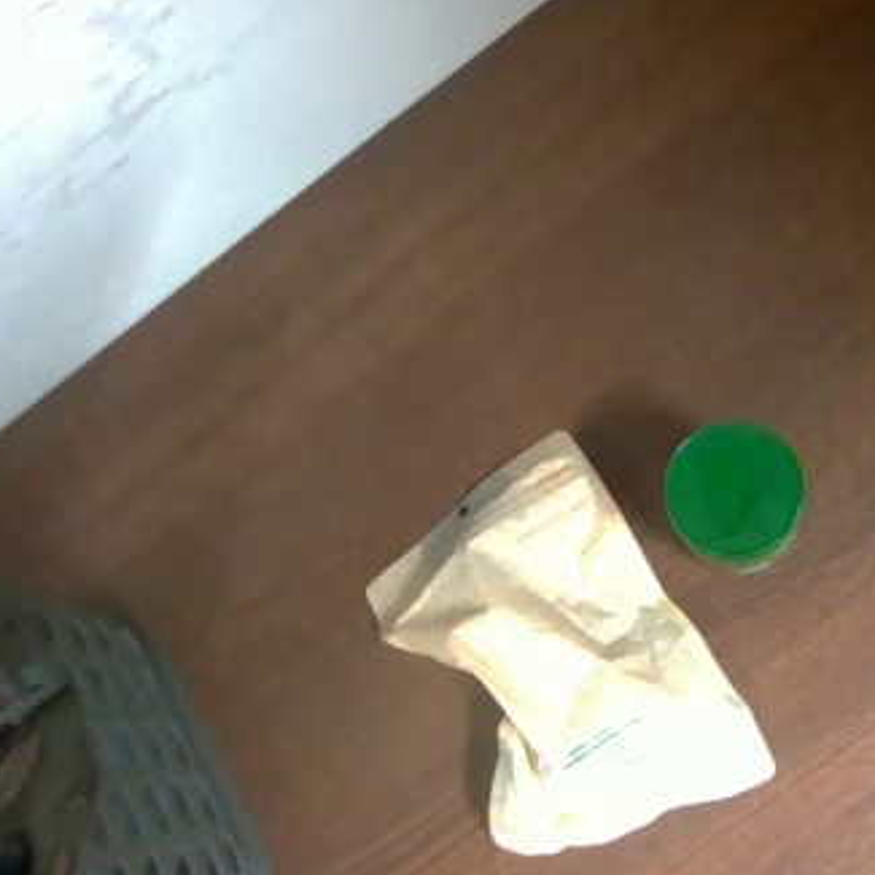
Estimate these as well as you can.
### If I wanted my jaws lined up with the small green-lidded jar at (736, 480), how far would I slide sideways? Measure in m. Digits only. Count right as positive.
0.085

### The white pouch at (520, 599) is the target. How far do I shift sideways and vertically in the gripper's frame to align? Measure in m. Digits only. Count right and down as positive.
[-0.019, 0.215]

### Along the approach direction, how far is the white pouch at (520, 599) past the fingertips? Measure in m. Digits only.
0.313

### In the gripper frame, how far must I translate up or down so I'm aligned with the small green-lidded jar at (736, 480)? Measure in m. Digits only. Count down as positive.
0.131

